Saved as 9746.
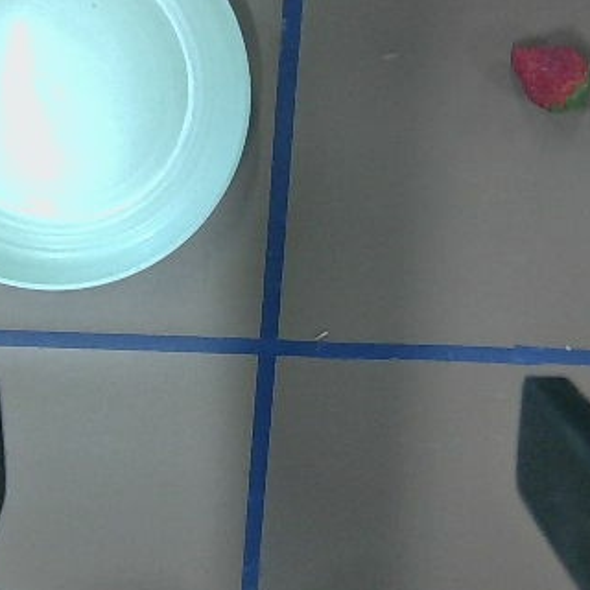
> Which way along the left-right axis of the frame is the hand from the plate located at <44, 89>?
Right.
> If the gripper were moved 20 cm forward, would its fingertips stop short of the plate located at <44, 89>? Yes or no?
Yes.
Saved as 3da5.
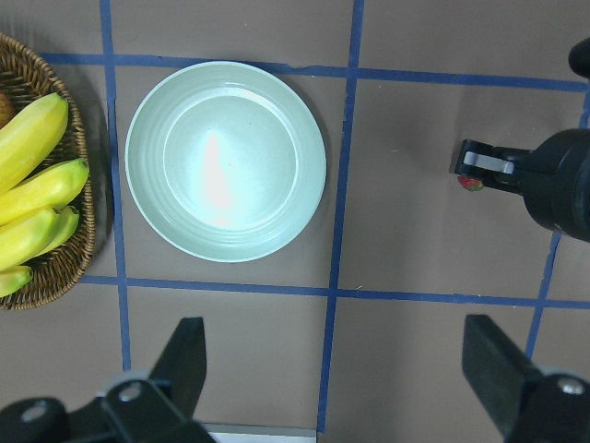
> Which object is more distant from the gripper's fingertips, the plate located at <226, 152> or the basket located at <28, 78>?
The basket.
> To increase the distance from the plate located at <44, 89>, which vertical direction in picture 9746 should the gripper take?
Down.
